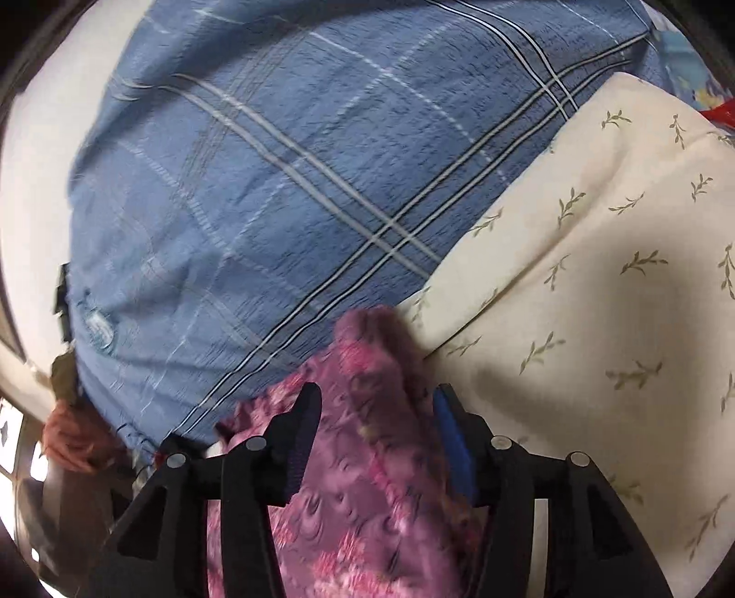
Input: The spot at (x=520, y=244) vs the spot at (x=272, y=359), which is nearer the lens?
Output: Going with the spot at (x=520, y=244).
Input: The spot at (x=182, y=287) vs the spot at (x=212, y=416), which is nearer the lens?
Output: Going with the spot at (x=182, y=287).
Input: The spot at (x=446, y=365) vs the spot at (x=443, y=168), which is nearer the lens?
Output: Going with the spot at (x=443, y=168).
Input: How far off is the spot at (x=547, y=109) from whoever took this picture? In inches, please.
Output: 4.4 inches or so.
